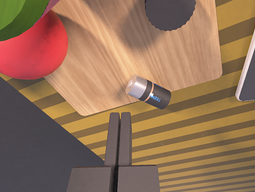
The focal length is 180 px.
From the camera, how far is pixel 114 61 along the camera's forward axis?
8.01 inches

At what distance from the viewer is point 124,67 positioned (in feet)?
0.682

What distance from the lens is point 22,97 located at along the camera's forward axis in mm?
1372

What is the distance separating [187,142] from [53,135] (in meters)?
1.643

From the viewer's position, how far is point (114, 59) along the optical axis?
201 millimetres

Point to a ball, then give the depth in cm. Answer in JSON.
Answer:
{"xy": [29, 50], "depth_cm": 12.9}

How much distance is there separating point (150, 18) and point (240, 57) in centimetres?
11.8

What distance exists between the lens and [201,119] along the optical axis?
0.269 meters

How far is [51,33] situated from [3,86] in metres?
1.428

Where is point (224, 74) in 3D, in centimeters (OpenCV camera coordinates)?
(11.7, -2.6, 20.8)

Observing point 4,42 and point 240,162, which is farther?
point 240,162

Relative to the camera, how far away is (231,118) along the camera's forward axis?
0.263 meters

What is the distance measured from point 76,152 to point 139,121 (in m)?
1.829

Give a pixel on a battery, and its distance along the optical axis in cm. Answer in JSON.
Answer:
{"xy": [148, 92], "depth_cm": 20.1}

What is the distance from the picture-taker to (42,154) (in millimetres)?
1986

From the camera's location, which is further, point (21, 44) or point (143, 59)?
point (143, 59)

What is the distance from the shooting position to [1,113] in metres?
1.521

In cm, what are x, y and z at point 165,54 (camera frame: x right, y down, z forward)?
(4.2, -4.5, 19.3)

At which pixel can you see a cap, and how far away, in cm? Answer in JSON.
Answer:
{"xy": [169, 13], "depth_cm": 13.9}

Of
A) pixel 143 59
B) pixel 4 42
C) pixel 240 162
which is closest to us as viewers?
pixel 4 42
